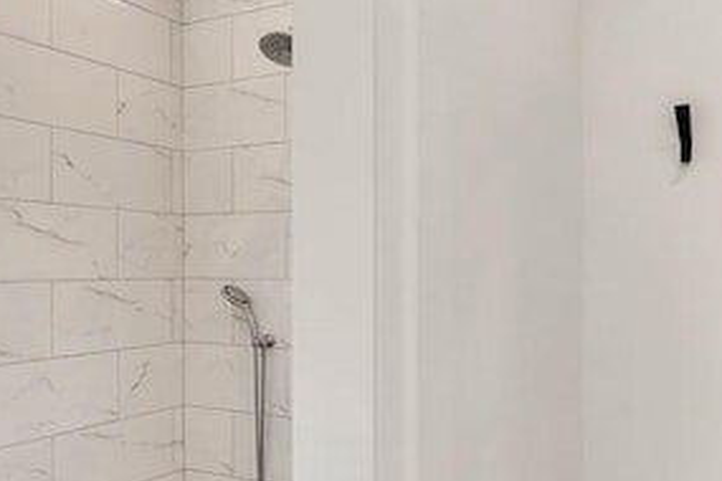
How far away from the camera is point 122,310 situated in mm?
3075

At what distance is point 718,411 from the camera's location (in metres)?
2.06

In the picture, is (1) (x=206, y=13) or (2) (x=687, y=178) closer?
(2) (x=687, y=178)

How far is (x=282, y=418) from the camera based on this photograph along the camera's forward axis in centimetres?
304

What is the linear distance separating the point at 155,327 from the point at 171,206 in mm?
524

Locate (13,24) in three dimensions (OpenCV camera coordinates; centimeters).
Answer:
(-117, -73, 276)

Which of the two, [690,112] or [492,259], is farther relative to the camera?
[690,112]

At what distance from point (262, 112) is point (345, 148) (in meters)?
2.04

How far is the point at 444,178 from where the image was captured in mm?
1374

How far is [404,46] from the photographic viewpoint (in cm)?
125

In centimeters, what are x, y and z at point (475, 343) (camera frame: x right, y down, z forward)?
(24, 21, 149)

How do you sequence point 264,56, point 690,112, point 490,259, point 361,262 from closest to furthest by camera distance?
point 361,262 < point 490,259 < point 690,112 < point 264,56

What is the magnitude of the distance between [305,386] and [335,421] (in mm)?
77

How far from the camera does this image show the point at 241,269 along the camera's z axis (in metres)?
3.17

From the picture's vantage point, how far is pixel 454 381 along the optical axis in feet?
4.56

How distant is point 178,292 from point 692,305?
7.01 ft

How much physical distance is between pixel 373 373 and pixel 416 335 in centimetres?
14

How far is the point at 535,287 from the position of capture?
187 centimetres

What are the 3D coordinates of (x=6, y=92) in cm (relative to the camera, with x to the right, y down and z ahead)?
(-118, -49, 271)

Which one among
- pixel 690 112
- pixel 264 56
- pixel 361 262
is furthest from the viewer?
pixel 264 56

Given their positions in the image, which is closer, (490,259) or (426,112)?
(426,112)

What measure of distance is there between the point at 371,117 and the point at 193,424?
2.45 meters

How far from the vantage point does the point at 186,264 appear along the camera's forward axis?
11.0 ft
